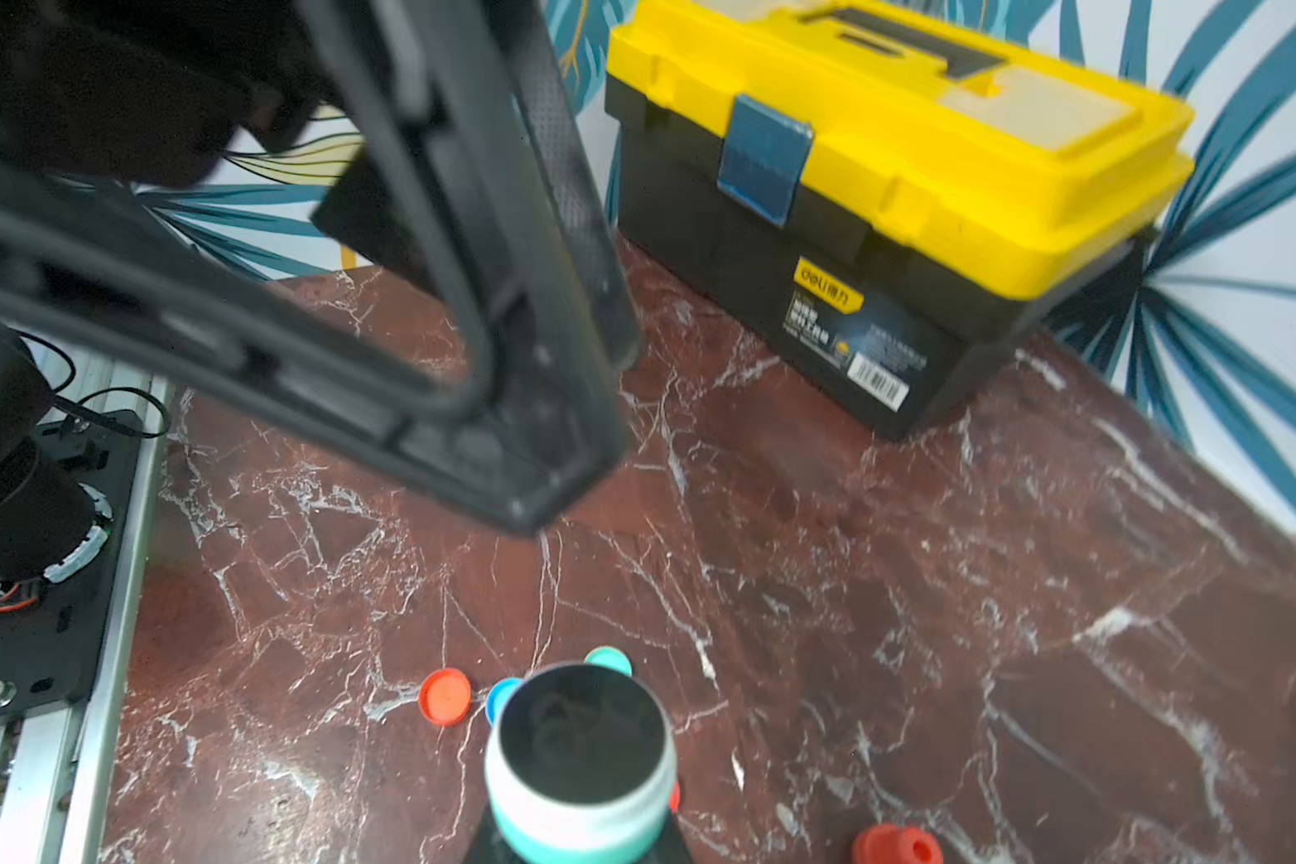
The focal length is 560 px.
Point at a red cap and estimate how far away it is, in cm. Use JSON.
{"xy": [897, 857], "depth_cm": 23.2}
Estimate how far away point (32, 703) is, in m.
0.282
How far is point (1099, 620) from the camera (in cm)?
32.8
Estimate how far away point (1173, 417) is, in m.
0.436
